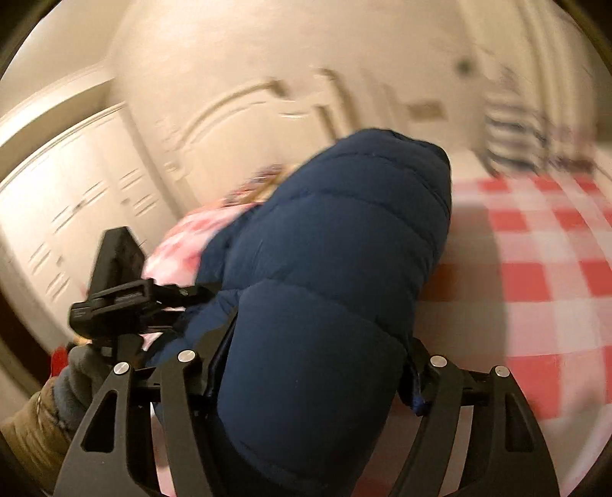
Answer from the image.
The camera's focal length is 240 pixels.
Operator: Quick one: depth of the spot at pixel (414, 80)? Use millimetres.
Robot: 732 mm
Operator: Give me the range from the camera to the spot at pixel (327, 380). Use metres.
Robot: 0.063 m
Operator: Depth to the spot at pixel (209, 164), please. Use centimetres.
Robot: 146.8 cm
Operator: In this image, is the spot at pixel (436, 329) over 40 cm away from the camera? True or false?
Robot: false
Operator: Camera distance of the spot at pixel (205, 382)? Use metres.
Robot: 0.064 m
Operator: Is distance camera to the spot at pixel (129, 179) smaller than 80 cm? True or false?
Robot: false
